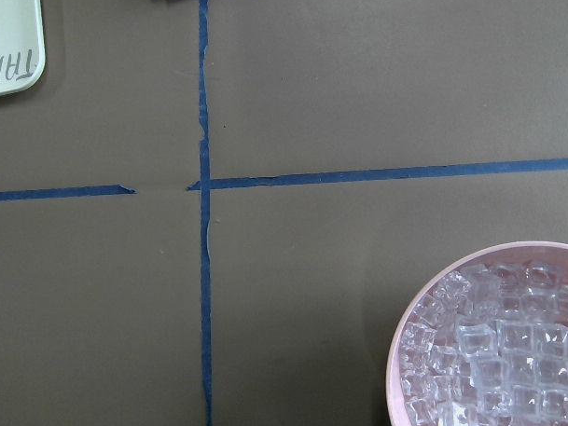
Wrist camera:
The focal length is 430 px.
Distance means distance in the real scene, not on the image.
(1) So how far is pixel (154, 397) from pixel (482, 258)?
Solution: 12.9 inches
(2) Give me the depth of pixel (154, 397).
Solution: 16.7 inches
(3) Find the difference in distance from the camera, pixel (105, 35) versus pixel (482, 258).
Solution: 6.0 inches
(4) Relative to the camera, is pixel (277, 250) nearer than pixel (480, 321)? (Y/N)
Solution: N
